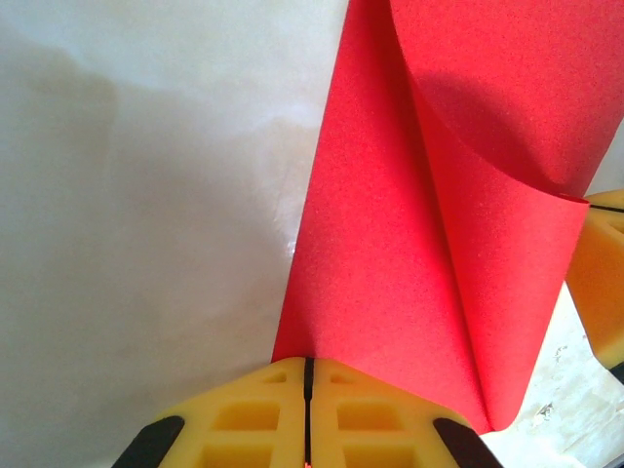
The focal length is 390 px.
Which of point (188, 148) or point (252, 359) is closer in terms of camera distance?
point (188, 148)

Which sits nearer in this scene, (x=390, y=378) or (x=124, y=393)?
(x=124, y=393)

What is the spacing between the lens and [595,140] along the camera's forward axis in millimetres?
108

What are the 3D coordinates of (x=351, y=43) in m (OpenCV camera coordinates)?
(0.008, -0.034, 0.066)

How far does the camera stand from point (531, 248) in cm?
8.1

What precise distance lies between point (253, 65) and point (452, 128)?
0.046 m

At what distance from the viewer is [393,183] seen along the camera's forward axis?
0.266 feet

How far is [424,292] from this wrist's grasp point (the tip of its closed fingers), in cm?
3.6

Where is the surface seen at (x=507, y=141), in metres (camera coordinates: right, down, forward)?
(0.049, -0.023, 0.092)

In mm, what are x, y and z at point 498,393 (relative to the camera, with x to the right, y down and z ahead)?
(63, 50, 123)

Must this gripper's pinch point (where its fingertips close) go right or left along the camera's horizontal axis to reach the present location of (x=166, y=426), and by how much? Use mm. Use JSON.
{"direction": "left", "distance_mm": 23}

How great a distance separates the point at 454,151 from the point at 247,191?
0.143 ft

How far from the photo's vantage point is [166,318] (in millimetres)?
72

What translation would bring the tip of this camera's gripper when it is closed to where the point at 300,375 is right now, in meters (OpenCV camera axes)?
(-0.002, -0.005, -0.014)

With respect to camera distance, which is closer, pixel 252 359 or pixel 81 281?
pixel 81 281

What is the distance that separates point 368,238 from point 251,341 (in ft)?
0.111

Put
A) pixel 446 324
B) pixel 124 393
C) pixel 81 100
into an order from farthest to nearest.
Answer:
pixel 446 324, pixel 124 393, pixel 81 100

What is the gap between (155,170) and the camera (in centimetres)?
6.1

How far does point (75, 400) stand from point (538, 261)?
98mm

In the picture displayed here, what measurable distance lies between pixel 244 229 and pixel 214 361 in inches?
1.19

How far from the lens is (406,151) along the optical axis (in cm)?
7.9

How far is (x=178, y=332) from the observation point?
0.244 feet

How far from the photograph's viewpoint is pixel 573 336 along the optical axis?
0.520 ft

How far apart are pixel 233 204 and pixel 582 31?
9.1cm

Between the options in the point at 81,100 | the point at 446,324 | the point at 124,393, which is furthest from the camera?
the point at 446,324

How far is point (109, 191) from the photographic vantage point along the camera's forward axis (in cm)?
5.9

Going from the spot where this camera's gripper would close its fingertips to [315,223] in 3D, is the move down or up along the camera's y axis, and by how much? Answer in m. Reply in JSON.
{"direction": "up", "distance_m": 0.037}
